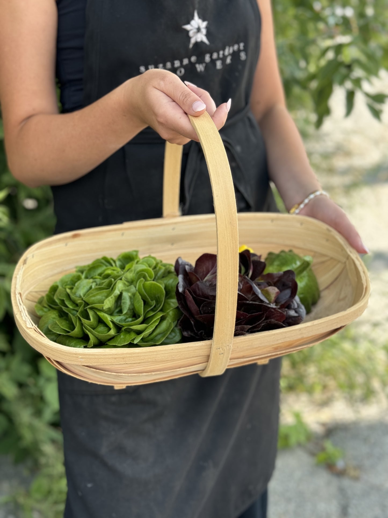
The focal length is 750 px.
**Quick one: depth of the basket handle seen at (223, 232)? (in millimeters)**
852

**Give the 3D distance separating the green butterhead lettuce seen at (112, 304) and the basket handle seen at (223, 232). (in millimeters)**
190

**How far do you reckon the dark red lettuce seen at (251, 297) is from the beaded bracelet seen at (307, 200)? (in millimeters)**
278

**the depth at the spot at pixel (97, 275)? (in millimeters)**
1010

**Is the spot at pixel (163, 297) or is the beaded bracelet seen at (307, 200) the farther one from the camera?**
beaded bracelet seen at (307, 200)

